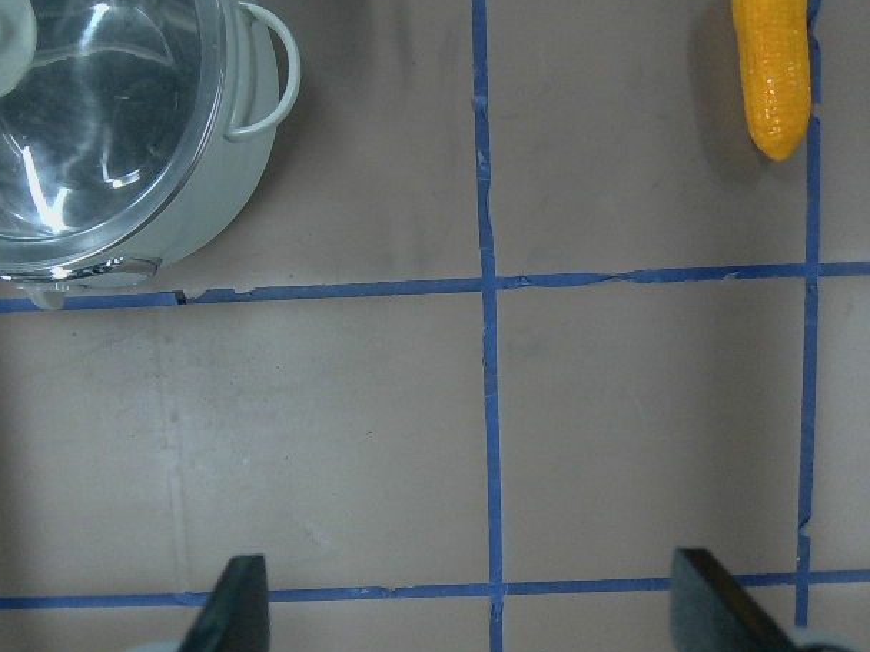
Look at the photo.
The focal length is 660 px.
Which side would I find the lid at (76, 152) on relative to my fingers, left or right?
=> left
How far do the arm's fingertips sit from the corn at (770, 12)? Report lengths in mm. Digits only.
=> 435
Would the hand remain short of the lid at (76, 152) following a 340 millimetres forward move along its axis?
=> No
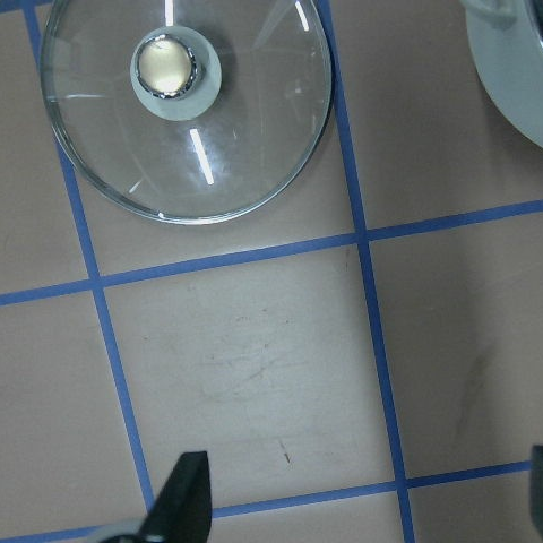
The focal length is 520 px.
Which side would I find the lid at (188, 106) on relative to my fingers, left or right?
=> left
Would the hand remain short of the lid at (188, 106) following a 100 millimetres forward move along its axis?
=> Yes
